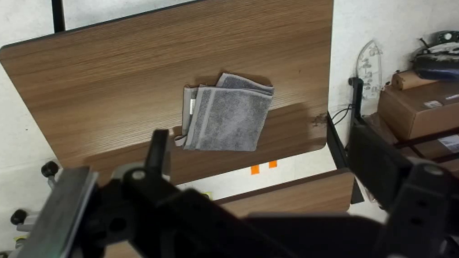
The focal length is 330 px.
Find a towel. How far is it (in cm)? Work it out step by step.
Location: (232, 119)
Edge pixels: (182, 110), (267, 113)
Span in the image = sqrt((267 - 182)**2 + (113 - 110)**2) = 85 px
Actual span ~ 19.3 cm
Depth = focal length * actual span / span in the image = 330 * 19.3 / 85 = 74.9 cm
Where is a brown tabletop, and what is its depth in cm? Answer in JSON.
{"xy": [119, 71], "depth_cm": 65.3}
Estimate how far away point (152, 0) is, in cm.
123.1
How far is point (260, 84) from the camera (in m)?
0.720
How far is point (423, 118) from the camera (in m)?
1.440
